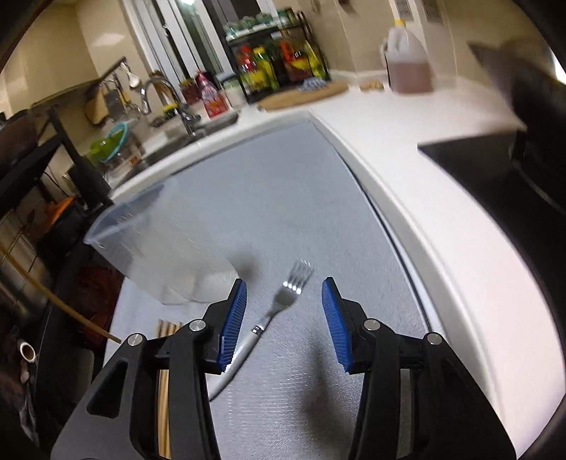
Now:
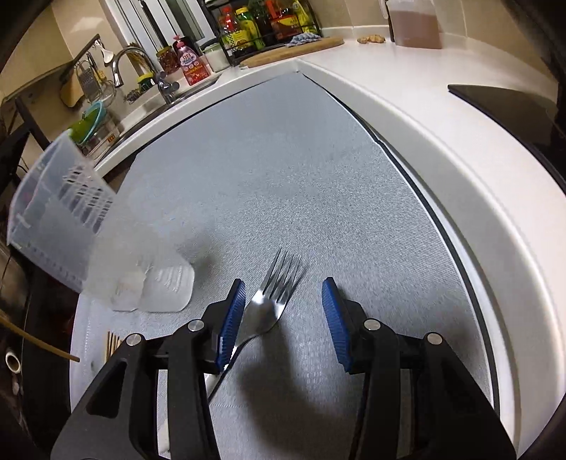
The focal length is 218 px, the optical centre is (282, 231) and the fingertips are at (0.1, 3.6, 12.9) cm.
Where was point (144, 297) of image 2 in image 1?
[195, 292]
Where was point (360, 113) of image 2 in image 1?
[353, 168]
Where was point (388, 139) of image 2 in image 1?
[370, 191]
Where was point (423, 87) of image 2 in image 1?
[406, 139]
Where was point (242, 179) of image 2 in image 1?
[266, 213]
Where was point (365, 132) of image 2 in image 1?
[356, 183]
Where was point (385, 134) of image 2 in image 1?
[368, 188]
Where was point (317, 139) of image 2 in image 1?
[322, 187]
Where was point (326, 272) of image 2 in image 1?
[327, 276]
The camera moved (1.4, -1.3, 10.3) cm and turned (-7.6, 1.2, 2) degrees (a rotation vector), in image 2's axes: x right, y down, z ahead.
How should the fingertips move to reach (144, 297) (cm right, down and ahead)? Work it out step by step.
Same point in image 1: (195, 292)
Lens distortion: too large to triangulate
Depth ≈ 15.6 cm
Right of the camera ≈ -12.1 cm
Down from the camera ≈ 5.7 cm
Offset = (right, down, depth) - fingertips = (-12.1, 5.7, 15.6) - (0.1, 3.6, 12.9) = (-12.2, 2.1, 2.7) cm
Would the fingertips close on that exact spot? no
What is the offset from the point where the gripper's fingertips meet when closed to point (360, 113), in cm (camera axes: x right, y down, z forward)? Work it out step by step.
Same point in image 1: (353, 168)
Lens distortion: too large to triangulate
Depth ≈ 21.4 cm
Right of the camera ≈ 9.0 cm
Down from the camera ≈ -13.7 cm
Offset = (right, down, depth) - fingertips = (9.0, -13.7, 21.4) - (0.1, 3.6, 12.9) = (8.9, -17.3, 8.5) cm
Would the fingertips close on that exact spot? no
